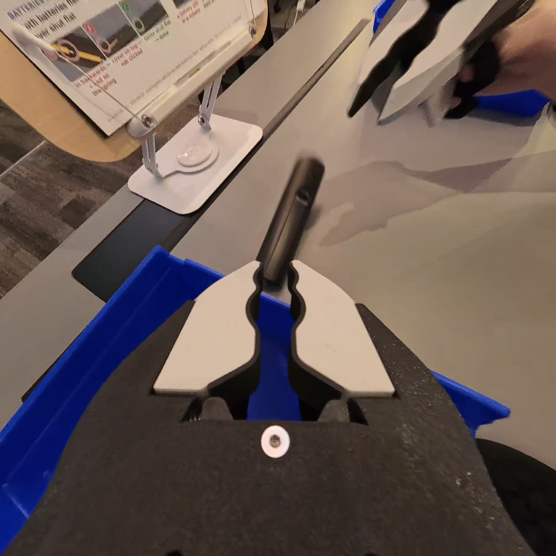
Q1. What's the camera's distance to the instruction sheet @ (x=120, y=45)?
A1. 8.6 inches.

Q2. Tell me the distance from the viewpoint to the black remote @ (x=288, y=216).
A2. 11.8 inches.

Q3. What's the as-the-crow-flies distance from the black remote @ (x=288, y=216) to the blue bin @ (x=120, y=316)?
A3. 8.3 inches.

